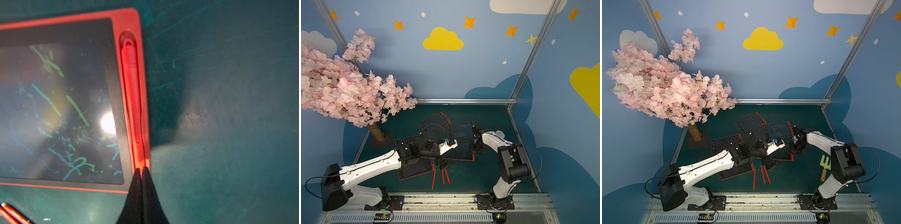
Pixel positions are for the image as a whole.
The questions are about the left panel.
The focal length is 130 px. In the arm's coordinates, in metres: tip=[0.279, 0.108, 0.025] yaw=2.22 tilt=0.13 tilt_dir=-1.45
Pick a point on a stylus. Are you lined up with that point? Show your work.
Stylus: at (131, 87)
Where the gripper would land: (140, 166)
Offset right in the picture ≈ -0.007 m
Offset up in the picture ≈ 0.062 m
Picture right, in the arm's axes = (cos(yaw), sin(yaw)) = (cos(2.22), sin(2.22)) = (-0.605, 0.797)
Picture up, in the arm's axes = (-sin(yaw), cos(yaw)) = (-0.797, -0.605)
Move = offset right × picture right + offset up × picture up = -0.007 × (-0.605, 0.797) + 0.062 × (-0.797, -0.605) = (-0.045, -0.043) m
New position = tip + move = (0.279, 0.108) + (-0.045, -0.043) = (0.234, 0.065) m
Distance to move = √((-0.045)² + (-0.043)²) = 0.062 m
Lined up (within 0.02 m)? 0.062 ≥ 0.02, so no
